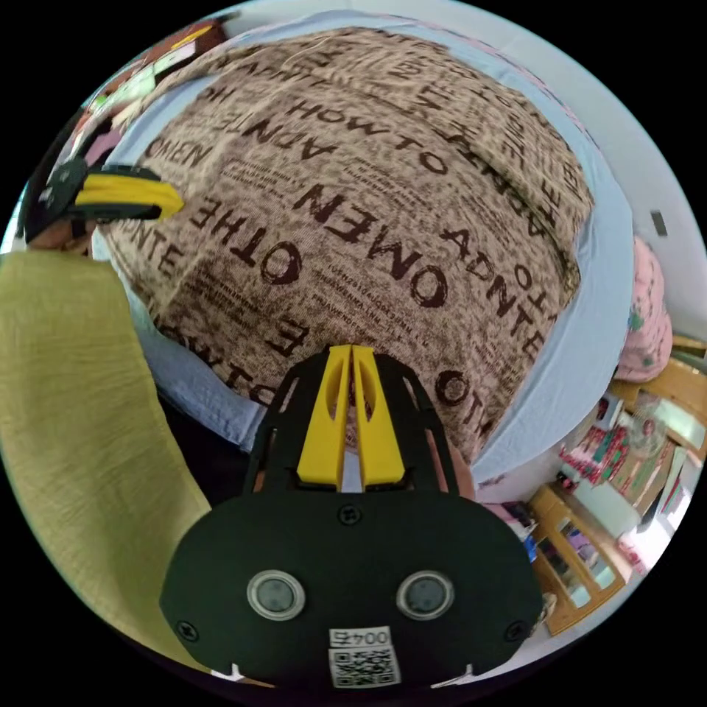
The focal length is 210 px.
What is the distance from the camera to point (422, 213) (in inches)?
6.10

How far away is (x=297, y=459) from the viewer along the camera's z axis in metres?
0.062

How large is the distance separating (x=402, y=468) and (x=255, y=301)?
167 mm

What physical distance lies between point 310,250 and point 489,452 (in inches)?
12.84

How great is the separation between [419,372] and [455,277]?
0.097 m

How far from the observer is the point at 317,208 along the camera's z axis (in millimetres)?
148

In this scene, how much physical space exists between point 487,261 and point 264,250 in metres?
0.213

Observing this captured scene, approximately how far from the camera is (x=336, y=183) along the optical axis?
144 millimetres

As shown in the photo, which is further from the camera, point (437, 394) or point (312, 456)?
point (437, 394)

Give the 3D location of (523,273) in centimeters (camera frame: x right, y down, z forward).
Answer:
(18.9, -9.2, 17.1)

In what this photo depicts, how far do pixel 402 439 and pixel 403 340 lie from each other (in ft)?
0.403

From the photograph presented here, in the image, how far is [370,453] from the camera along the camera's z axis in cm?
6.5

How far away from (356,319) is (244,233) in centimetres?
13.0

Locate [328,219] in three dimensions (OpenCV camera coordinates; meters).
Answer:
(-0.022, -0.118, 0.153)

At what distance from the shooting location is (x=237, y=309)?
0.164 meters

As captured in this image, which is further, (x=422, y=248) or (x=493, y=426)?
(x=493, y=426)

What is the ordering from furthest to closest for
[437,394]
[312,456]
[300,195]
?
[437,394] → [300,195] → [312,456]

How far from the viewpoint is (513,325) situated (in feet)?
0.603

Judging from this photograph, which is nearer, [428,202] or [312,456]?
[312,456]

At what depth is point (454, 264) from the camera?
0.167 meters

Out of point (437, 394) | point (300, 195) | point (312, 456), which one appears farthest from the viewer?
point (437, 394)

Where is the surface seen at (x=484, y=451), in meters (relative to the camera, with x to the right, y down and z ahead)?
(0.178, 0.130, 0.227)

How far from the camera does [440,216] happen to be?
156 millimetres
